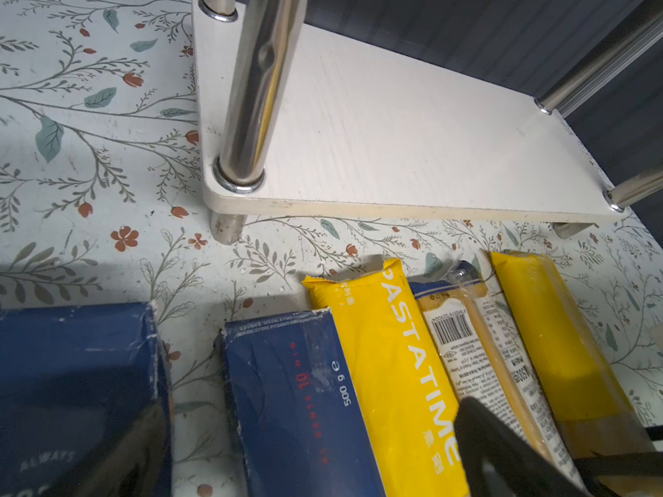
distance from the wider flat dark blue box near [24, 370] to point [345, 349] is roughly 157 millimetres
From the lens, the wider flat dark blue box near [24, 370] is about 92 millimetres away.
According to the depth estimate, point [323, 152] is 212 millimetres from the camera.
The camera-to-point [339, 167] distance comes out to 212 millimetres.
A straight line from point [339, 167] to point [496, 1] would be 519 millimetres long.
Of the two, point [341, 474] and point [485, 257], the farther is point [485, 257].
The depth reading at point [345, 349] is 199 millimetres.
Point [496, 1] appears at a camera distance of 511 millimetres.
